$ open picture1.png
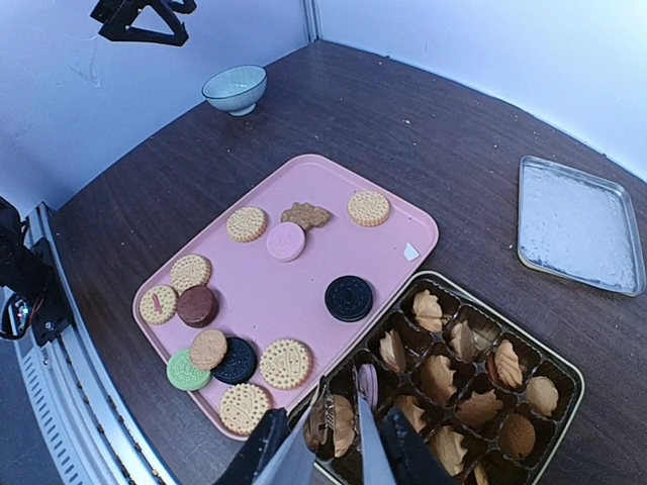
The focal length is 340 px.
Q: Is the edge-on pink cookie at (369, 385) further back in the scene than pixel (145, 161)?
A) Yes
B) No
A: B
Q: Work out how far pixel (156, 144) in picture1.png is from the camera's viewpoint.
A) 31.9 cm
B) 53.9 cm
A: B
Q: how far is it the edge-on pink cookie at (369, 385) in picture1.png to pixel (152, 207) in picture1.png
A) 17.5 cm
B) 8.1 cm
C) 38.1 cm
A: C
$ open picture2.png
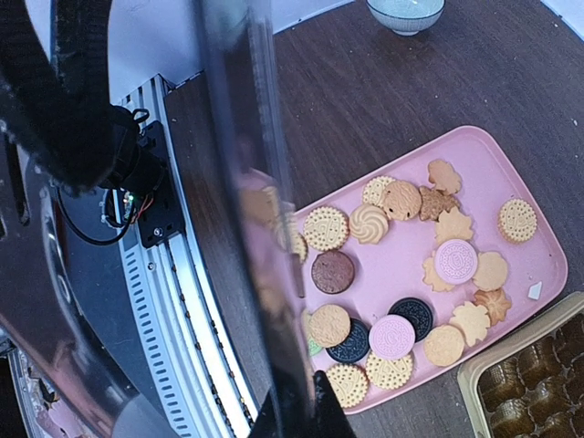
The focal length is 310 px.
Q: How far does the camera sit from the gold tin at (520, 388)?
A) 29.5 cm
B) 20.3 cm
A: B
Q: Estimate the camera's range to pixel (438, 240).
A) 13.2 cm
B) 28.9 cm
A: B
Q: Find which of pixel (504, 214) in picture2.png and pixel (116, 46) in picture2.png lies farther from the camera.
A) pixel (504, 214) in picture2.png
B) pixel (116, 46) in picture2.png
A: B
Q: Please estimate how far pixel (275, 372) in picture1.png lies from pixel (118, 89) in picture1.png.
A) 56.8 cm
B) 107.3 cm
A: A
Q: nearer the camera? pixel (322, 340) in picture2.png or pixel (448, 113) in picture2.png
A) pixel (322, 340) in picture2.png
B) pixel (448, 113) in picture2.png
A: A
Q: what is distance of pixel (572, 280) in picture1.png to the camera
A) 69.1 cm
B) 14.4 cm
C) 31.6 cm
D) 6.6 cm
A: C
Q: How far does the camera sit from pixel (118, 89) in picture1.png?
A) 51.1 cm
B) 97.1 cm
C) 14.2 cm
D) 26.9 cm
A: A
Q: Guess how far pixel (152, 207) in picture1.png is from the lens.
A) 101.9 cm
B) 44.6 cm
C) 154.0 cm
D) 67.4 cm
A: B
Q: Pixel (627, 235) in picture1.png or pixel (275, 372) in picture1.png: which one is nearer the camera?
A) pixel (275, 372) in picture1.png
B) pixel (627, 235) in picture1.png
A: A
